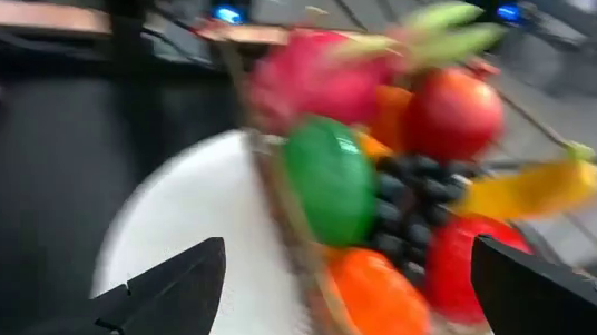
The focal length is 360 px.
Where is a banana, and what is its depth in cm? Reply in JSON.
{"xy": [554, 186], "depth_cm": 22.3}
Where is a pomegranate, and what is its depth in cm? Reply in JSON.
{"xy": [452, 118], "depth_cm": 26.1}
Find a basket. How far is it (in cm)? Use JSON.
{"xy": [302, 264], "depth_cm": 28.8}
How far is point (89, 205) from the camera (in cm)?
29.1
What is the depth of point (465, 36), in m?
0.251
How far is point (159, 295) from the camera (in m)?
0.071
